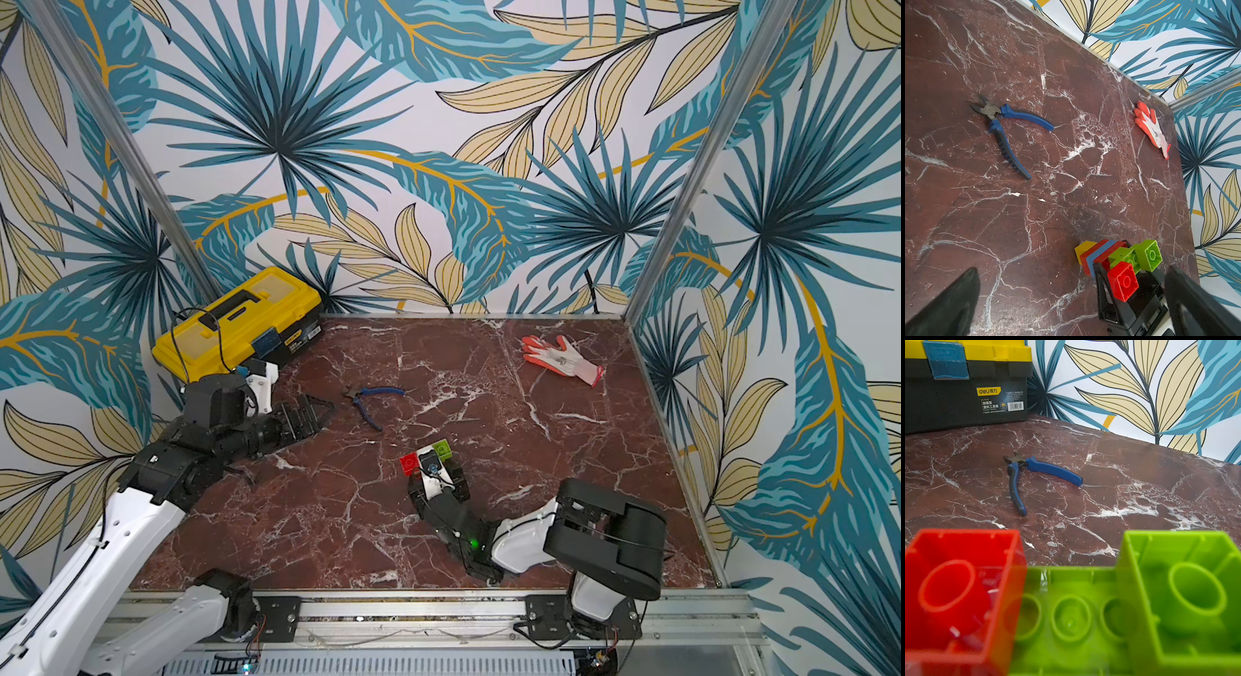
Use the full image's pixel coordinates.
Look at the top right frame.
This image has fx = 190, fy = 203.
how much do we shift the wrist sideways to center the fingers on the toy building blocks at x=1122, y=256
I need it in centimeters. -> Right 7.8 centimeters
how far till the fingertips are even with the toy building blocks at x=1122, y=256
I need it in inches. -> 5.6 inches
